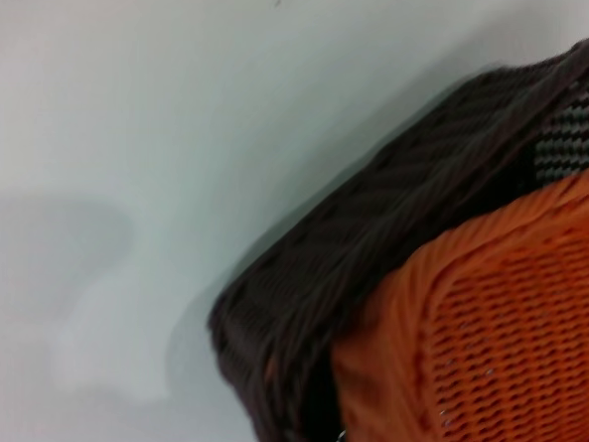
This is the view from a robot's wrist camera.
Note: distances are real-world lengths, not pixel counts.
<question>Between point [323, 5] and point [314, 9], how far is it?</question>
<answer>Roughly 0.6 cm.</answer>
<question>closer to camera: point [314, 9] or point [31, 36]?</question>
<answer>Point [31, 36].</answer>
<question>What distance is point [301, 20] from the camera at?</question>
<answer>Roughly 28.4 cm.</answer>
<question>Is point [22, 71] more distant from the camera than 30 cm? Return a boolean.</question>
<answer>False</answer>
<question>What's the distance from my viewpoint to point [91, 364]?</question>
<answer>Roughly 26.4 cm.</answer>
